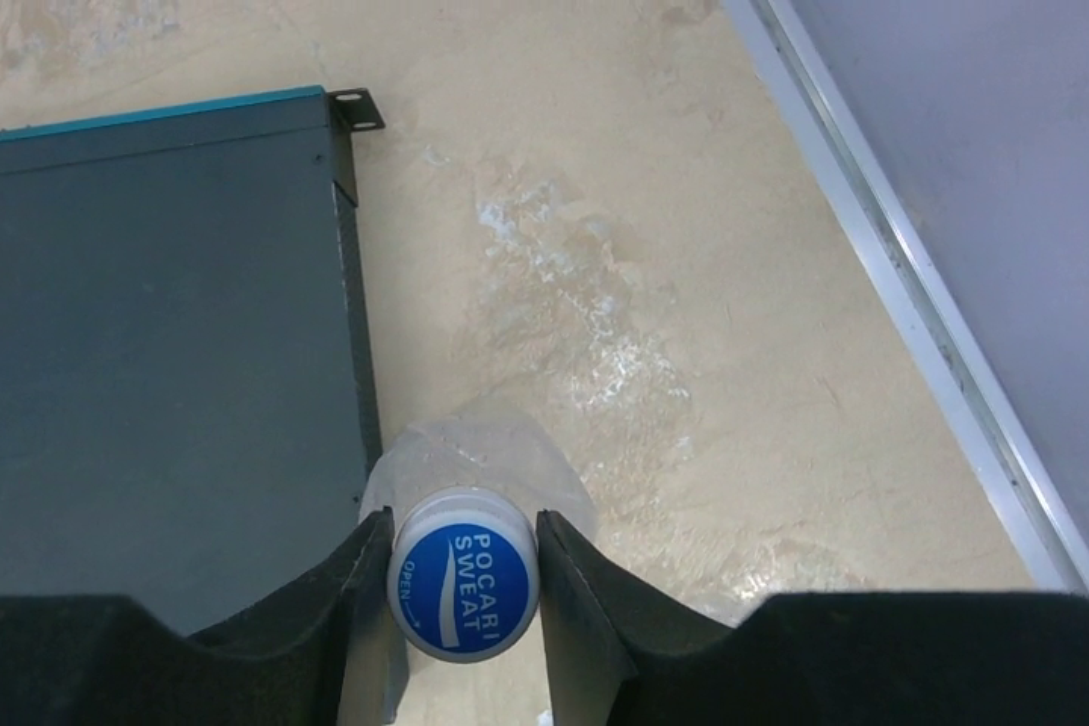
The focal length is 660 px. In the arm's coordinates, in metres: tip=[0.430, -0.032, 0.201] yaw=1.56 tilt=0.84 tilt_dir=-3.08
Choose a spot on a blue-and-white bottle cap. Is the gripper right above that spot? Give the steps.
Blue-and-white bottle cap: at (463, 586)
Going straight down, the gripper lands at: (467, 532)
Gap right in the picture ≈ 0.001 m
Gap up in the picture ≈ -0.006 m
Picture right, in the arm's axes = (cos(yaw), sin(yaw)) = (cos(1.56), sin(1.56)) = (0.011, 1.000)
Picture up, in the arm's axes = (-sin(yaw), cos(yaw)) = (-1.000, 0.011)
Move = gap right × picture right + gap up × picture up = 0.001 × (0.011, 1.000) + (-0.006) × (-1.000, 0.011) = (0.006, 0.001) m
Goal = tip + move = (0.430, -0.032) + (0.006, 0.001) = (0.436, -0.031) m
Length of the move = √(0.006² + 0.001²) = 0.006 m
Lined up (within 0.02 m)? 0.006 < 0.02, so yes
